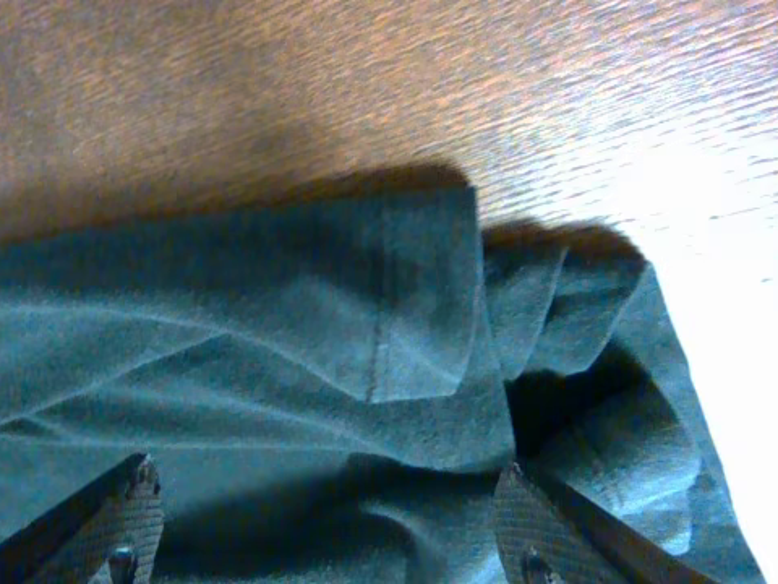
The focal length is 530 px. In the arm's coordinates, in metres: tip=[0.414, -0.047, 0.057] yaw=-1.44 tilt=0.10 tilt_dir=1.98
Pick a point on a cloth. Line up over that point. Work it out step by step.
Cloth: pixel (334, 362)
Going straight down, the gripper lands at: (344, 360)
Offset right in the image ≈ -0.002 m
Offset up in the image ≈ -0.002 m
Image right, in the arm's axes = (cos(yaw), sin(yaw)) = (cos(-1.44), sin(-1.44)) = (0.130, -0.991)
Image up, in the arm's axes = (-sin(yaw), cos(yaw)) = (0.991, 0.130)
Move = offset right × image right + offset up × image up = -0.002 × (0.130, -0.991) + (-0.002) × (0.991, 0.130) = (-0.002, 0.002) m
Goal = tip + move = (0.414, -0.047) + (-0.002, 0.002) = (0.412, -0.045) m
Length of the move = √((-0.002)² + 0.002²) = 0.003 m
Already lined up (within 0.02 m)? 0.003 < 0.02, so yes
